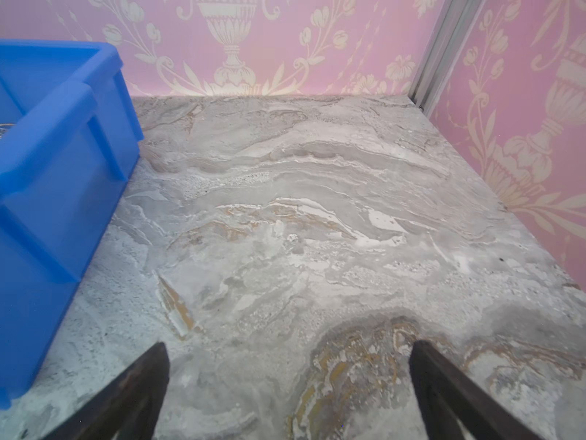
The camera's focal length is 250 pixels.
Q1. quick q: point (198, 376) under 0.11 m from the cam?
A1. No

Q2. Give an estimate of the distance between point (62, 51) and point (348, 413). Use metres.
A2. 0.331 m

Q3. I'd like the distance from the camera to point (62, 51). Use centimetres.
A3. 20.1 cm

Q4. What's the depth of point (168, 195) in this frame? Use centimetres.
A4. 23.7 cm

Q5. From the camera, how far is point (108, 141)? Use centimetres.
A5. 19.6 cm

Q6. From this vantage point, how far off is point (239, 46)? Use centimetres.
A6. 35.9 cm

